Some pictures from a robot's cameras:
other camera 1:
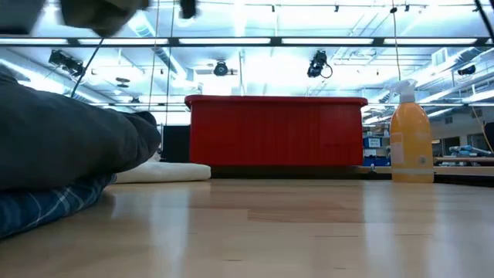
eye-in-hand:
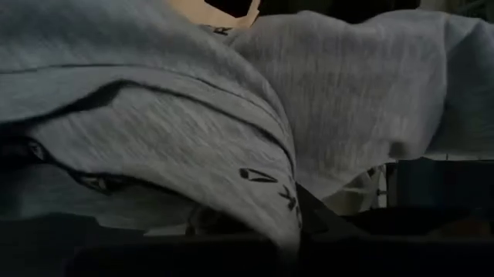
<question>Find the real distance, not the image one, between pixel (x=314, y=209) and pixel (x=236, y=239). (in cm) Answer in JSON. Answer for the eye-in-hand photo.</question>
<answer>{"estimate_cm": 4.1}</answer>
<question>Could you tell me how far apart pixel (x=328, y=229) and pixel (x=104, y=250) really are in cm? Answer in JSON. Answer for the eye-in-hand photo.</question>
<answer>{"estimate_cm": 4.7}</answer>
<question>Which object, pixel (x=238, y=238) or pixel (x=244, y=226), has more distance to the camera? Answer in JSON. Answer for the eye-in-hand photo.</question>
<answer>{"estimate": "pixel (x=244, y=226)"}</answer>
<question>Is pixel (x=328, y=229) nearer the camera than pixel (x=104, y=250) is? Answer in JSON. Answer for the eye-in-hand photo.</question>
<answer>{"estimate": false}</answer>
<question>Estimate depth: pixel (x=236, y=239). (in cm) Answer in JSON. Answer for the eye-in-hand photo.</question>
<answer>{"estimate_cm": 3.5}</answer>
